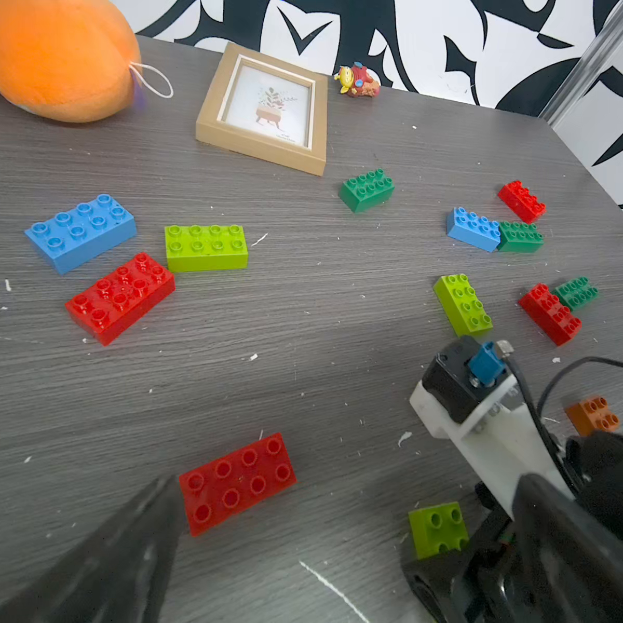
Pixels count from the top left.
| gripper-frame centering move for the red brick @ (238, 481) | Left 6.3 centimeters, down 9.9 centimeters. |
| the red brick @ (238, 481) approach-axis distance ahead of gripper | 7.9 centimeters. |
